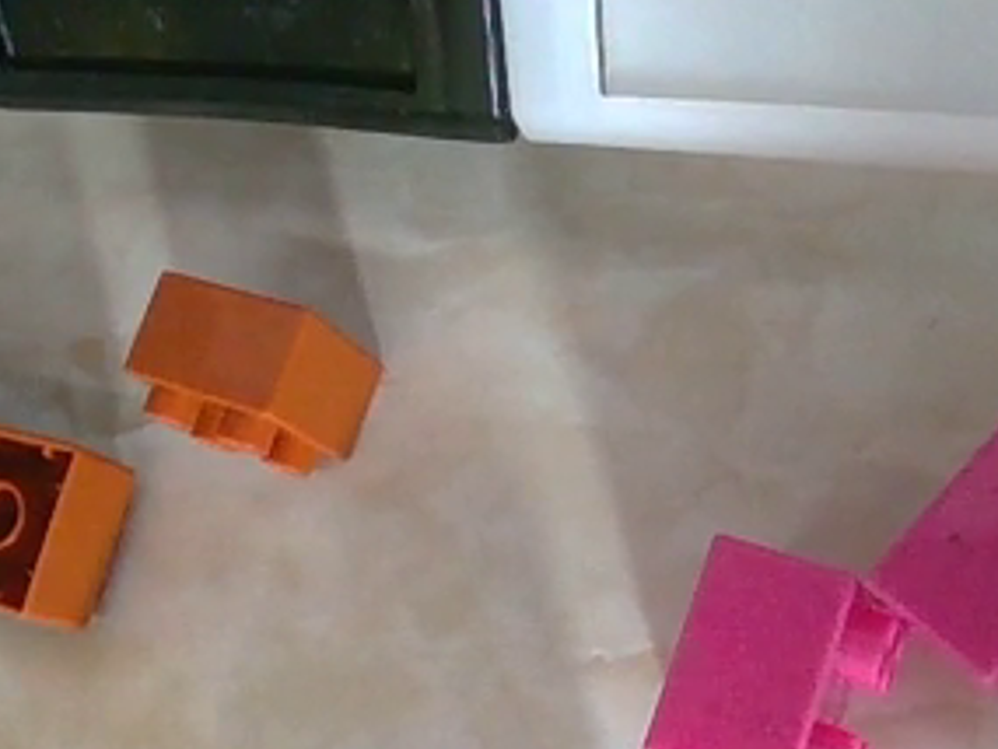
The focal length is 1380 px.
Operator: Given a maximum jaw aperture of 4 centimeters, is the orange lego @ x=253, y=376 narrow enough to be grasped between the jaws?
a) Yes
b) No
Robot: a)
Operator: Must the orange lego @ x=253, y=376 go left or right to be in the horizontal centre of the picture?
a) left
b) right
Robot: b)
